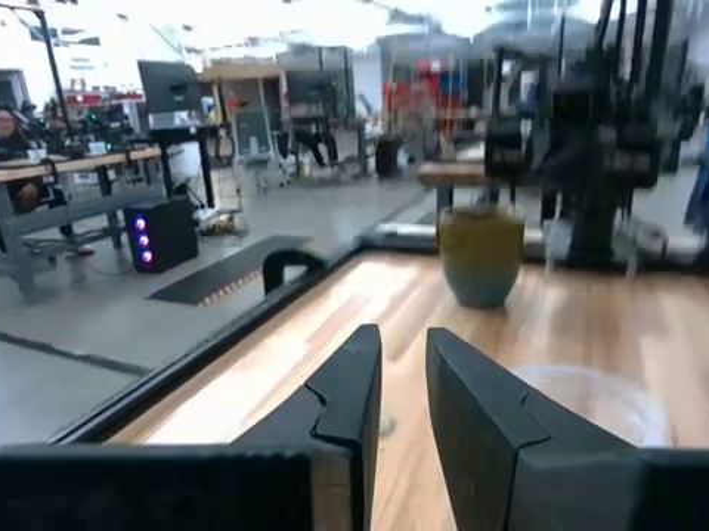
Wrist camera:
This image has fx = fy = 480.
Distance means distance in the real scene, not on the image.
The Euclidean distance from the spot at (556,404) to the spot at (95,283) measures 426.8 cm.
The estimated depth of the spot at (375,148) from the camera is 571.5 cm.
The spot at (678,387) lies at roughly 46.2 cm from the camera.
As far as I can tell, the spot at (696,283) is 71.3 cm from the camera.
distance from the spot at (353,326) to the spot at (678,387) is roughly 37.2 cm
